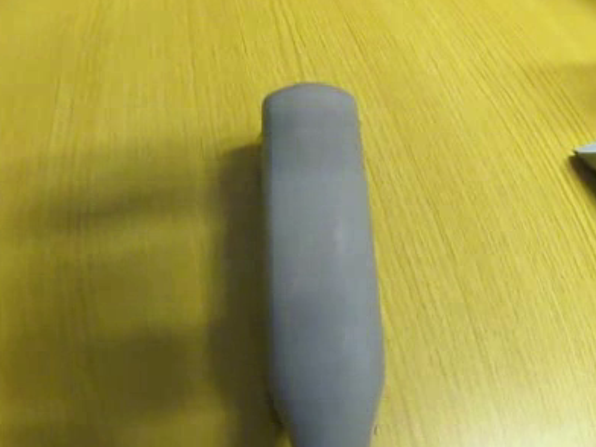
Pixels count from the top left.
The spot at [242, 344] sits 17.3 centimetres from the camera.
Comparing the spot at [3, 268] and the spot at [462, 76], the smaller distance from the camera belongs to the spot at [3, 268].
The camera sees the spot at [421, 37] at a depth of 24.7 centimetres.
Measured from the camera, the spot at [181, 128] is 22.2 centimetres away.
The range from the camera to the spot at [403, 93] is 22.5 centimetres.
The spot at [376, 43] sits 24.5 centimetres from the camera.
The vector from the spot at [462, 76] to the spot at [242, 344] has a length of 18.0 centimetres.
